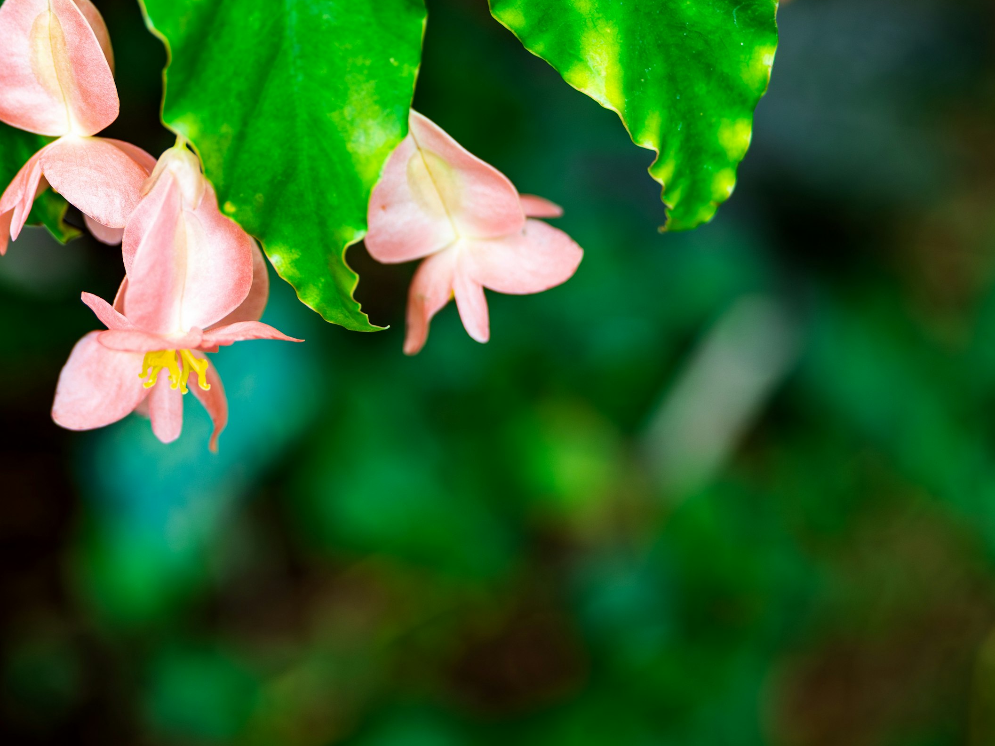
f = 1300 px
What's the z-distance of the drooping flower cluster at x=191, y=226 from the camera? roughly 19.2 cm
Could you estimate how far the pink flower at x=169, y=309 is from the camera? roughly 19.0 cm
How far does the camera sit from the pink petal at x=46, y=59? roughly 18.5 cm
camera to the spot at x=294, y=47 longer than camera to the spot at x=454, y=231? no
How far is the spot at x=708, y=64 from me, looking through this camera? roughly 19.1 cm
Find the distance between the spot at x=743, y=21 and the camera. roughly 18.9 cm
